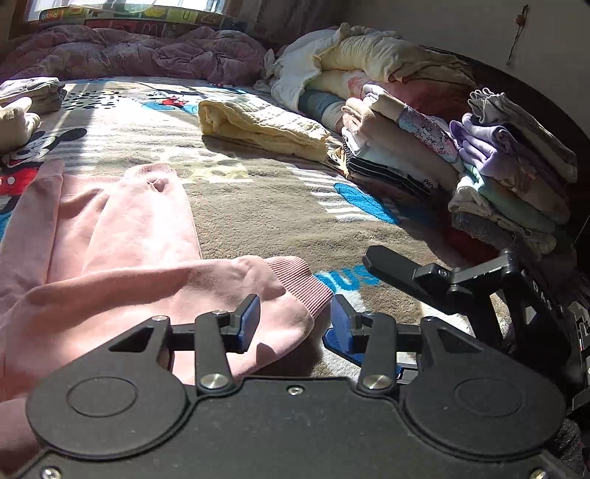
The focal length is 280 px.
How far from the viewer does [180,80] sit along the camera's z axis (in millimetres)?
1037

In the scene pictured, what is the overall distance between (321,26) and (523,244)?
6.161 feet

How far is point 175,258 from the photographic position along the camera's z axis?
19.4 cm

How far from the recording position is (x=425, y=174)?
19.13 inches

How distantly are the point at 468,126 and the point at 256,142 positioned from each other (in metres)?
0.398

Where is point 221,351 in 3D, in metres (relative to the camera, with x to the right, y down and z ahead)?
(-0.022, 0.034, 0.074)

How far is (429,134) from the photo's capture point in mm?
414

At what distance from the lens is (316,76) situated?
0.880 meters

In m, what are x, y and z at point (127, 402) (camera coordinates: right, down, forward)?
(-0.040, 0.039, 0.047)

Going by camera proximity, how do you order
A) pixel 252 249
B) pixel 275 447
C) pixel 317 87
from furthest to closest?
pixel 317 87 → pixel 252 249 → pixel 275 447

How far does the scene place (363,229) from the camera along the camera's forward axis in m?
0.353

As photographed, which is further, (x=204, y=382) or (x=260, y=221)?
(x=260, y=221)

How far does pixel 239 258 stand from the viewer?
207 millimetres

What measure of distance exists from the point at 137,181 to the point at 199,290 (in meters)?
0.157

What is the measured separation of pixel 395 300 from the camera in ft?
0.872

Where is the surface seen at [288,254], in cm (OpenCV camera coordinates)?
(-0.8, 1.6, 27.2)

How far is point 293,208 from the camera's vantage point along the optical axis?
0.351 meters

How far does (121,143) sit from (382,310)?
439mm

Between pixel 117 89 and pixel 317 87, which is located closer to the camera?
pixel 117 89

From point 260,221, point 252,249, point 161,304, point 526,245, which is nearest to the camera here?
point 161,304

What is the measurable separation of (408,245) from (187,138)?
0.398 meters

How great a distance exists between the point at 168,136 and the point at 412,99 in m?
0.609

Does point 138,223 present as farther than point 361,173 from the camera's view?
No
